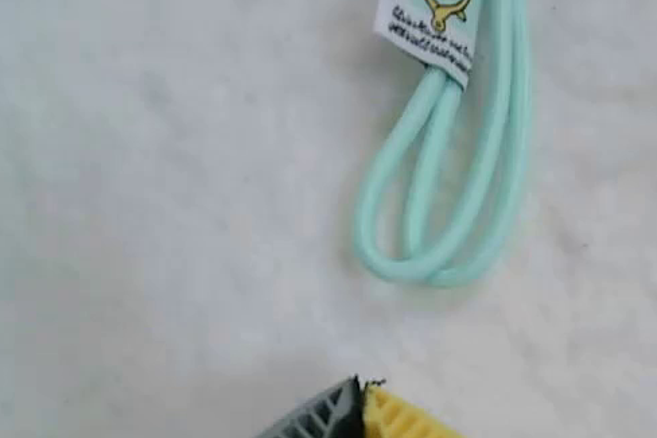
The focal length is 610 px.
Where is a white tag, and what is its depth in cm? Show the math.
Location: (427, 16)
Edges: (375, 17), (475, 32)
Size in pixels = √((475 − 375)² + (32 − 17)²) = 101 px
Real size ≈ 2.4 cm
Distance from the camera = focal length × real size ÷ size in pixels = 610 × 2.4 ÷ 101 = 14.5 cm
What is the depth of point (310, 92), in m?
0.160
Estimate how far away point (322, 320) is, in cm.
15.2
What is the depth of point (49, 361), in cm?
16.1
